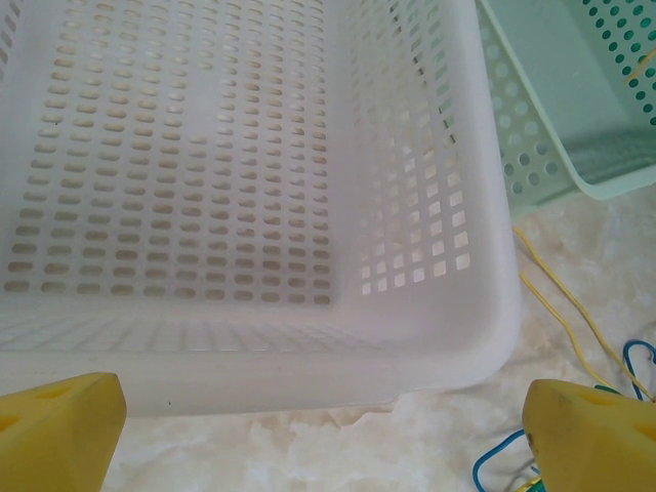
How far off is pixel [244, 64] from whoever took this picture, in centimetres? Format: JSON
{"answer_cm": 28}

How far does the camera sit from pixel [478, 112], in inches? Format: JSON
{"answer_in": 7}

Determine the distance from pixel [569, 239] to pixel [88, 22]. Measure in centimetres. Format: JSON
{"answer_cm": 39}

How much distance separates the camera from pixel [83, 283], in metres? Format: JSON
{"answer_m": 0.21}

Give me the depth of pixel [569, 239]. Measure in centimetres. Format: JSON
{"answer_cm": 34}

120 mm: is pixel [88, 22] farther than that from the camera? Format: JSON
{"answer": true}

